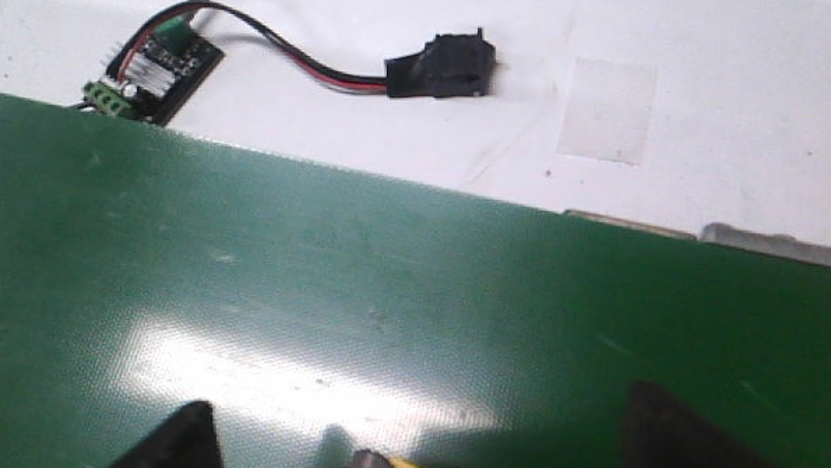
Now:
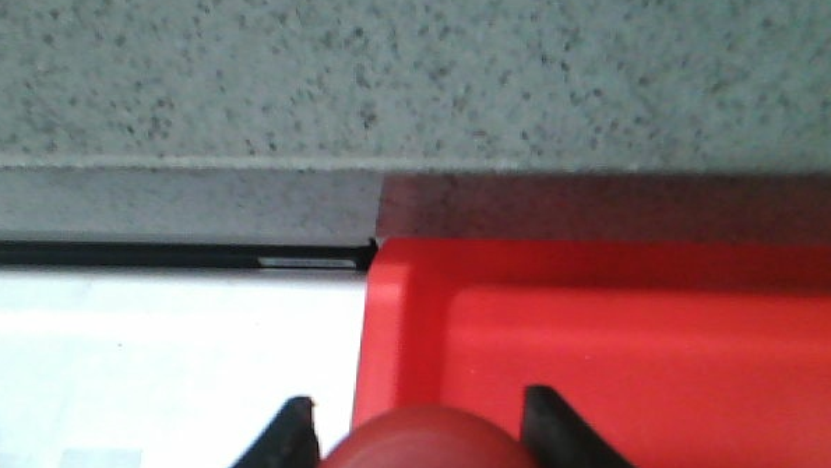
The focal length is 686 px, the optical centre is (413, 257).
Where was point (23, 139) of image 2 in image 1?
out of view
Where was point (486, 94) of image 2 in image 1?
out of view
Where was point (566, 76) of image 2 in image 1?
out of view
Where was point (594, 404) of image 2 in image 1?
out of view
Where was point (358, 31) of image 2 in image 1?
out of view
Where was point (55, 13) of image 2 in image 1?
out of view
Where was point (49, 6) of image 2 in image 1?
out of view
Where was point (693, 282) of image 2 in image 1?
out of view
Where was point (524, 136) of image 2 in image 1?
out of view
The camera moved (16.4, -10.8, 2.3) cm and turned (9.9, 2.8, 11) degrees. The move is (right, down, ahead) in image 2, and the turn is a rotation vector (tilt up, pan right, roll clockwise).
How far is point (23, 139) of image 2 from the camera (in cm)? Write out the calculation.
In image 1: out of view, so can't triangulate
Depth by eye ~ 19.3 cm
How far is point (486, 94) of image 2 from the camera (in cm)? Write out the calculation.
In image 1: out of view, so can't triangulate
Depth by eye ~ 17.8 cm
